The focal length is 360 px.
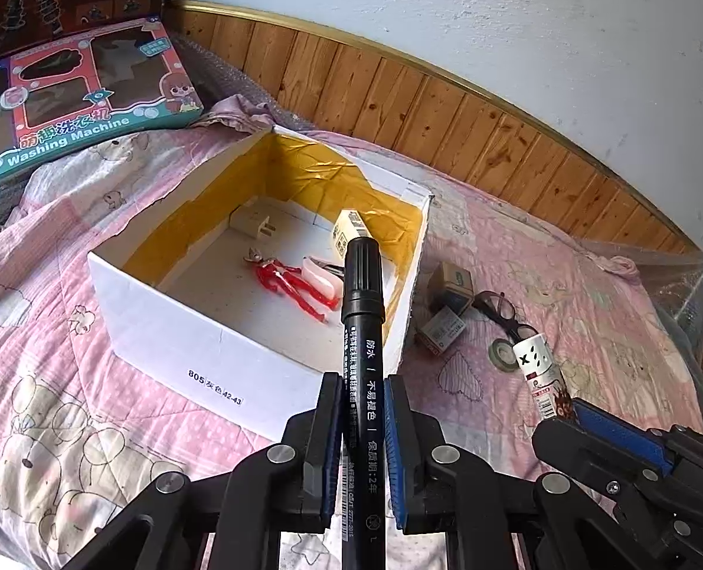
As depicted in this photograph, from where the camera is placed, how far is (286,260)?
0.44 meters

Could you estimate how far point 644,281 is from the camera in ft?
2.76

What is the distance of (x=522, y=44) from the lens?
553 millimetres

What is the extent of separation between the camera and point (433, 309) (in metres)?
0.46

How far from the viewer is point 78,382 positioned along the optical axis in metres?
0.24

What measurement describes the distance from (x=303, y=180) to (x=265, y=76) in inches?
15.21

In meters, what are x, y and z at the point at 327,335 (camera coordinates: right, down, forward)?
(-0.025, 0.054, 0.382)

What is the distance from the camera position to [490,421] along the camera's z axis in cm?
36.7

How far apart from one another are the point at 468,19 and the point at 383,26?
0.17m

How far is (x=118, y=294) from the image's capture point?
0.21 metres

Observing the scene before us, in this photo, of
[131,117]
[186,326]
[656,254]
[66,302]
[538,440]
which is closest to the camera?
[538,440]

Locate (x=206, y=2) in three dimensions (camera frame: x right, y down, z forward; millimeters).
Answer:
(-315, -604, 554)

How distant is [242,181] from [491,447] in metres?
0.43

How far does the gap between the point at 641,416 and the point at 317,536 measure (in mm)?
580

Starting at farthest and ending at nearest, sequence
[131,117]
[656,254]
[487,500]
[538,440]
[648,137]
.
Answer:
[656,254] > [648,137] > [131,117] > [538,440] > [487,500]

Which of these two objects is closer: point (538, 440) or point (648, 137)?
point (538, 440)

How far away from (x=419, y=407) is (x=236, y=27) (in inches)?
30.45

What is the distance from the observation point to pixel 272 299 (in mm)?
389

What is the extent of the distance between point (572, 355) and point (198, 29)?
971mm

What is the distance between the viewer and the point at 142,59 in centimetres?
47.7

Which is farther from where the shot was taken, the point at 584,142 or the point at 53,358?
the point at 584,142

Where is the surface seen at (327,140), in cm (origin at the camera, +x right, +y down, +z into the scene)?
(-5.3, -30.8, 72.9)

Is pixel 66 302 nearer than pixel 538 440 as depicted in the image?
No
